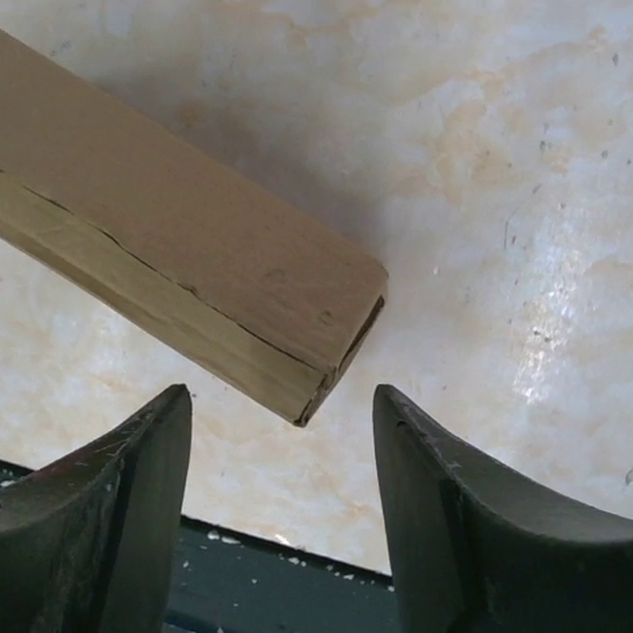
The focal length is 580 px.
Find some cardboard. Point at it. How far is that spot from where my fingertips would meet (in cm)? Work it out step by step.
Where the fingertips would meet: pixel (282, 395), depth: about 14.9 cm
Cardboard: pixel (185, 245), depth: about 16.6 cm
Forward = object depth - fingertip depth = 16.6 - 14.9 = 1.7 cm
Right of the fingertips: about -2.8 cm
Down from the fingertips: about -4.0 cm
Total distance = sqrt(forward^2 + right^2 + down^2) = sqrt(1.7^2 + (-2.8)^2 + (-4.0)^2) = 5.2 cm
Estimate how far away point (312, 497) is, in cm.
30.0
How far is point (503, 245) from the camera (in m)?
0.26
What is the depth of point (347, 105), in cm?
25.7
